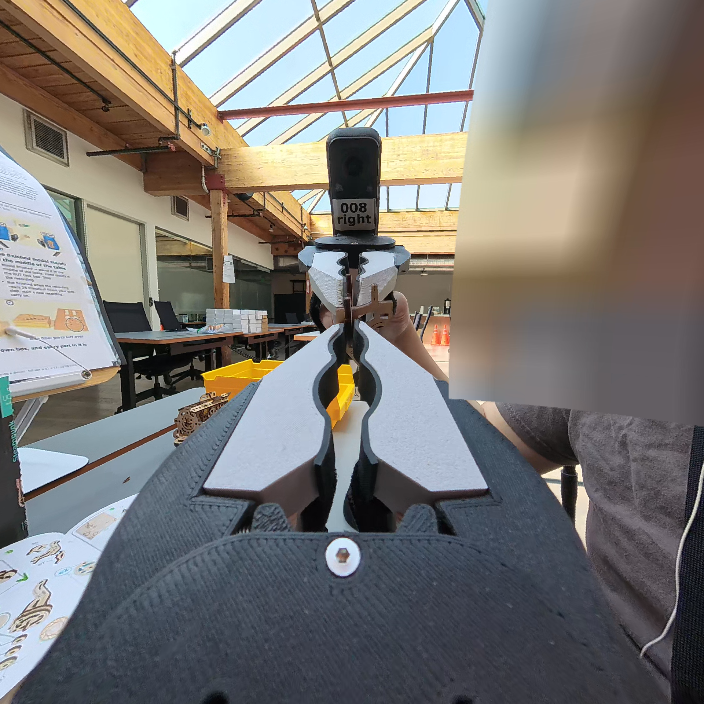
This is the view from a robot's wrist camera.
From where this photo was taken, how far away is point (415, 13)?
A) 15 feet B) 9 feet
A
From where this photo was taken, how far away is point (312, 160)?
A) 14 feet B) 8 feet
A
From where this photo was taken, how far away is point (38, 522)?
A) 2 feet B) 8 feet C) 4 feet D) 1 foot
D
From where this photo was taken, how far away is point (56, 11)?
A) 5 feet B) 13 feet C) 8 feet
C
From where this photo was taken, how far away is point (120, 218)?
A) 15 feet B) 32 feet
A
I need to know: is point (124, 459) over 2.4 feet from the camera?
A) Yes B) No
B
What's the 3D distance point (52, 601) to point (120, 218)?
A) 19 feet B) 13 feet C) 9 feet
A
